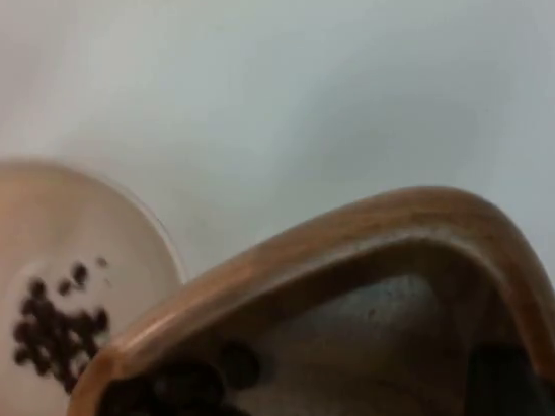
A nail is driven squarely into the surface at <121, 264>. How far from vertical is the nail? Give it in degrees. 1°
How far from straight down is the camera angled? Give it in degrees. 13°
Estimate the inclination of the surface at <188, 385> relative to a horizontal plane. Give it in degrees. 25°
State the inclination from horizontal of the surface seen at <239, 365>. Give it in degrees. 32°
